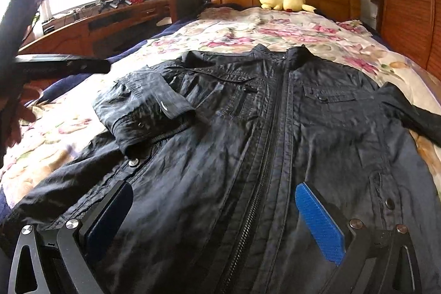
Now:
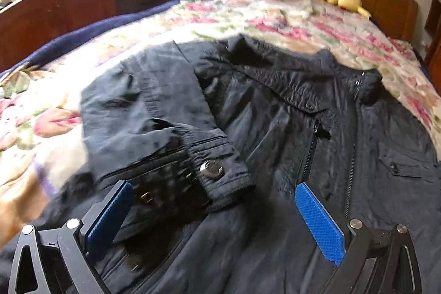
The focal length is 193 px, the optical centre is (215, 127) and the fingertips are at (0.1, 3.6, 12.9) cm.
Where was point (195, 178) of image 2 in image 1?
[163, 113]
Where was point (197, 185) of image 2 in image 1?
[164, 115]
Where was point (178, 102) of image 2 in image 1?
[153, 90]
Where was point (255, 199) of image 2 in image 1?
[200, 122]
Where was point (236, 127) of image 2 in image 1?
[190, 96]
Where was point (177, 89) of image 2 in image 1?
[152, 84]
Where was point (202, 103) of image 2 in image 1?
[167, 87]
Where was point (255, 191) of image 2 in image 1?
[198, 117]
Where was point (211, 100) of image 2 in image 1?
[174, 87]
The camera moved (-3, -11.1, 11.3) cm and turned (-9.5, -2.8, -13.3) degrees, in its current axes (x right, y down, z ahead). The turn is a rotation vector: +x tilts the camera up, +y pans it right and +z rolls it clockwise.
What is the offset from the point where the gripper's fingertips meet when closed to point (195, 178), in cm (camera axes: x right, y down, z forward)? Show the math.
In image 1: (163, 113)
Lens distortion: small
Without the rotation = (163, 113) rotated by (9.5, 2.8, 13.3) degrees = (180, 70)
Parallax in y = 70 − 178 = -108 px
Pixels from centre = 70 − 127 = -57 px
Depth = (focal length × move down − pixels from centre × move ahead) ÷ parallax = (193 × (-11.1) − (-57) × 11.3) ÷ (-108) = (-2142.3 − (-644.1)) ÷ (-108) = -1498.2 ÷ (-108) = 13.9 cm
Right of the camera = (x − centre x) × depth ÷ focal length = (195 − 215) × 13.9 ÷ 193 = -1.4 cm
Down from the camera = (y − centre y) × depth ÷ focal length = (178 − 127) × 13.9 ÷ 193 = 3.7 cm
Offset = (right, down, depth) − fingertips = (-1.4, 3.7, 13.9) − (0.1, 3.6, 12.9) = (-1.5, 0.1, 1.0) cm
Between the fingers? maybe
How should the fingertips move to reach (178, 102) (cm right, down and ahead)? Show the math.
In image 1: (153, 90)
Lens distortion: small
Without the rotation = (153, 90) rotated by (9.5, 2.8, 13.3) degrees = (175, 43)
Parallax in y = 43 − 102 = -59 px
Pixels from centre = 43 − 127 = -84 px
Depth = (focal length × move down − pixels from centre × move ahead) ÷ parallax = (193 × (-11.1) − (-84) × 11.3) ÷ (-59) = (-2142.3 − (-949.2)) ÷ (-59) = -1193.1 ÷ (-59) = 20.2 cm
Right of the camera = (x − centre x) × depth ÷ focal length = (178 − 215) × 20.2 ÷ 193 = -3.9 cm
Down from the camera = (y − centre y) × depth ÷ focal length = (102 − 127) × 20.2 ÷ 193 = -2.6 cm
Offset = (right, down, depth) − fingertips = (-3.9, -2.6, 20.2) − (0.1, 3.6, 12.9) = (-4.0, -6.2, 7.3) cm
Between the fingers? no
